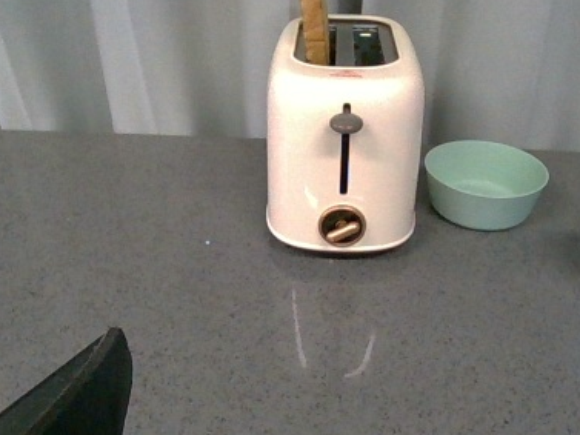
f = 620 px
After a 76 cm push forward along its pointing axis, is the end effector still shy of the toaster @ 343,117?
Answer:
No
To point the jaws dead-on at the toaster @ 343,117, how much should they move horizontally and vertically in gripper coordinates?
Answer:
1.3 cm right and 8.8 cm down
